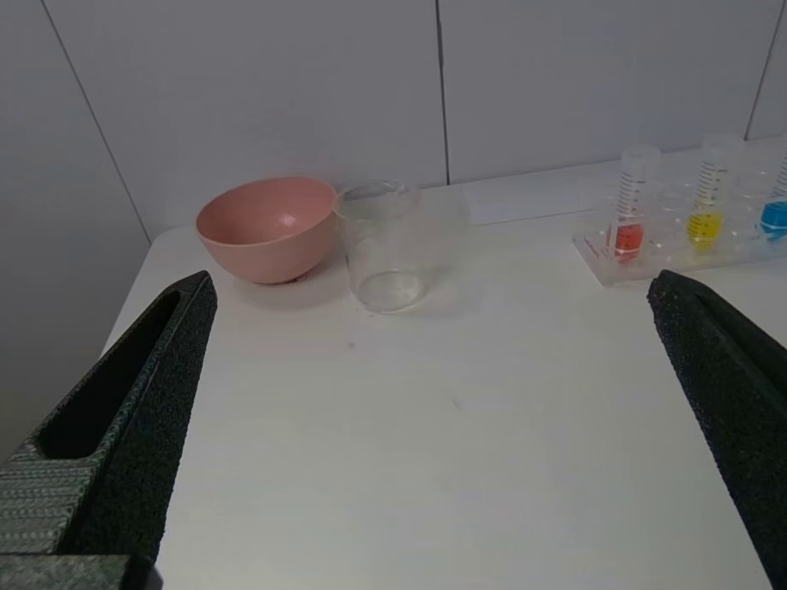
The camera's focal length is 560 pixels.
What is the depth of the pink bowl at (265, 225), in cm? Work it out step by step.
True size: about 14.1 cm
Opposite edges: (199, 234), (337, 227)
Size in the image = sqrt((337 - 199)^2 + (234 - 227)^2) = 138 px
Depth = focal length * true size / size in the image = 560 * 14.1 / 138 = 57.2 cm
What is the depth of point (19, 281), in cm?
73.4
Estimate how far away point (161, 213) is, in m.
0.708
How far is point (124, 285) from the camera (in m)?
0.761
